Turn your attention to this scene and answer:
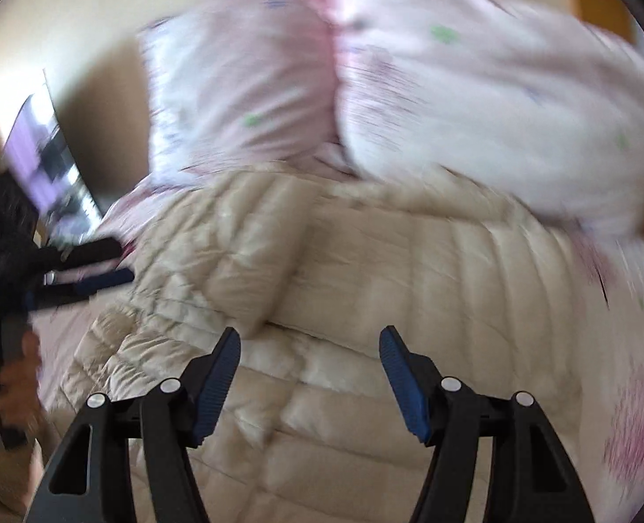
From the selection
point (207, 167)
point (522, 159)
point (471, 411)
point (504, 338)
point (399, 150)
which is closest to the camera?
point (471, 411)

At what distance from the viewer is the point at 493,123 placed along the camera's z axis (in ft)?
0.78

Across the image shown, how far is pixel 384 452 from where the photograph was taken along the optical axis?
136 mm

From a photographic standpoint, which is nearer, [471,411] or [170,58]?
[471,411]

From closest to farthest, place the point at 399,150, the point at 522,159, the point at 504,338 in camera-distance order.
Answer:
the point at 504,338 < the point at 522,159 < the point at 399,150

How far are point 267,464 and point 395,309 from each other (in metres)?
0.15

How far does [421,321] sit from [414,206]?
0.507 ft

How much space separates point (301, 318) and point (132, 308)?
0.677ft

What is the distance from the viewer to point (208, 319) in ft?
0.68

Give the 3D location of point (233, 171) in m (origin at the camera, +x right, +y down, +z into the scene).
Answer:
(-0.124, -0.127, 0.352)

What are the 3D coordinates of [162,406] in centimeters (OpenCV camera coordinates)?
(-4.5, 4.1, 5.8)

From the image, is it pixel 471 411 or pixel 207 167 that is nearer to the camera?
pixel 471 411

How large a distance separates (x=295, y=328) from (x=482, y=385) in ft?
0.50

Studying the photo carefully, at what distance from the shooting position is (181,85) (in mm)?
356

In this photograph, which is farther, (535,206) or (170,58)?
(170,58)

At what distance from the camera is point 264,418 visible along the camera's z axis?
160 millimetres

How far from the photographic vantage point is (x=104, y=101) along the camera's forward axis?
501mm

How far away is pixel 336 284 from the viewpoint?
0.726 feet

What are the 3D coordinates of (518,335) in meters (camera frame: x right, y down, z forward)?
(0.158, 0.057, 0.169)

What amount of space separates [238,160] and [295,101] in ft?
0.41

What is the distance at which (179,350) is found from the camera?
0.21 metres

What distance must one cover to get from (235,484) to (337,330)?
0.460ft

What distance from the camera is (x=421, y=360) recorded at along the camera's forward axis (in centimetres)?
8.6
